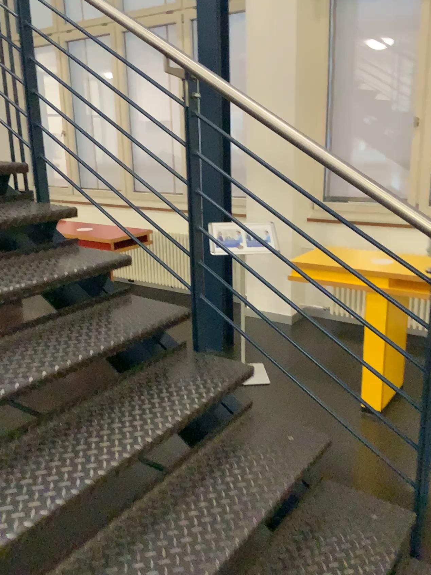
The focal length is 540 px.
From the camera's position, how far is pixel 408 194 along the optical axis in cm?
433

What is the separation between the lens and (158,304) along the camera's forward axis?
2.10 m

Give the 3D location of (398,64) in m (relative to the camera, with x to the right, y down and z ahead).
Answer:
(1.44, -1.75, 4.24)

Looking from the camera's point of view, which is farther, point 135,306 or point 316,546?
point 135,306

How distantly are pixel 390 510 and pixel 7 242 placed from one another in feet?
5.71

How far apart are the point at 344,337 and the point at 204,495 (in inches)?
108

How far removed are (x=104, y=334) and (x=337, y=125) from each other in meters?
3.54

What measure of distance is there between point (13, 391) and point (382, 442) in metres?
2.09

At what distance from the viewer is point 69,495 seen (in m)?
1.28

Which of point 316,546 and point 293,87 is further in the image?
point 293,87

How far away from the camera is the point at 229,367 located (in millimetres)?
2036

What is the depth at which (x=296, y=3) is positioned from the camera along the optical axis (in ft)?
14.3

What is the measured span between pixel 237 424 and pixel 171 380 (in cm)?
28

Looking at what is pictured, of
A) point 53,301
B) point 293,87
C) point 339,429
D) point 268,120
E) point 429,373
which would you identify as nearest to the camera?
point 268,120

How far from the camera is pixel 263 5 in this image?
4242 millimetres

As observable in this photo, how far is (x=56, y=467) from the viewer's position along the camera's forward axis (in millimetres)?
1358

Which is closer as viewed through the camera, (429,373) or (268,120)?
(268,120)

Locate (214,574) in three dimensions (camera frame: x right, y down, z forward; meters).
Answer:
(0.00, 0.72, 1.37)

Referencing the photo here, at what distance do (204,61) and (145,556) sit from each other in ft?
10.6

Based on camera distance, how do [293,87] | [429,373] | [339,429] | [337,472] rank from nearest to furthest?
[429,373]
[337,472]
[339,429]
[293,87]

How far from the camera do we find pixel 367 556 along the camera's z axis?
151 centimetres

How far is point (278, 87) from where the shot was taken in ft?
14.6

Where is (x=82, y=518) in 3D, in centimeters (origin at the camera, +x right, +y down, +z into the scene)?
(-57, 99, 234)
